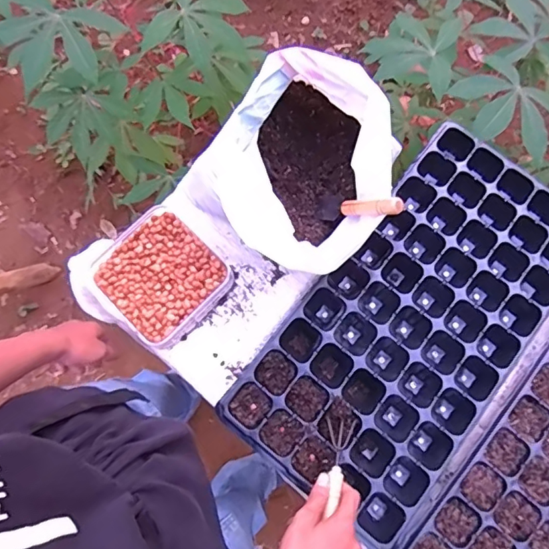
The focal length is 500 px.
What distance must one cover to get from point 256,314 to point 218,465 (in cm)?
85.3

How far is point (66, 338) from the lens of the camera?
0.645m

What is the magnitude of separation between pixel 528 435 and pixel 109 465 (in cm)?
49.9

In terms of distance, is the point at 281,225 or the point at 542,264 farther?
the point at 542,264

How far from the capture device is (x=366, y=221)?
594 mm

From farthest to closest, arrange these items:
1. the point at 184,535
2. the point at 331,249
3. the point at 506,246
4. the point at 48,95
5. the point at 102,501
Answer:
the point at 48,95 → the point at 506,246 → the point at 331,249 → the point at 184,535 → the point at 102,501

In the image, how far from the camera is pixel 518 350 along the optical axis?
65.7 cm

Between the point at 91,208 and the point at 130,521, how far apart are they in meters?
1.200

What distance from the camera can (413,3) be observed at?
1.304 meters

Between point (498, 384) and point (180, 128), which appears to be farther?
point (180, 128)

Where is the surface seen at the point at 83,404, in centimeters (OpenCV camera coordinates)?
(-19.3, 13.0, 53.3)

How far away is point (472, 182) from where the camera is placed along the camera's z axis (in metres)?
0.710

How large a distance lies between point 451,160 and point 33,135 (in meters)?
1.254

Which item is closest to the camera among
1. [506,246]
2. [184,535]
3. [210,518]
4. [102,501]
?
[102,501]

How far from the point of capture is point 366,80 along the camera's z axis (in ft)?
1.884

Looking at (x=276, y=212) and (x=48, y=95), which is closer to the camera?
(x=276, y=212)

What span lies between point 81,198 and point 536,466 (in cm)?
130.9

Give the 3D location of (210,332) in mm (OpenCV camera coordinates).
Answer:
(-88, 79, 720)

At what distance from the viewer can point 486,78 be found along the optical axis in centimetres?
79.0

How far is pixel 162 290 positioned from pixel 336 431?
0.297 metres

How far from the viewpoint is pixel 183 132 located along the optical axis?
1.195 m

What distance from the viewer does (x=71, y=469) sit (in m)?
0.384

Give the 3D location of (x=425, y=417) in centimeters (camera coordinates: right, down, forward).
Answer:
(19.1, 17.8, 63.9)
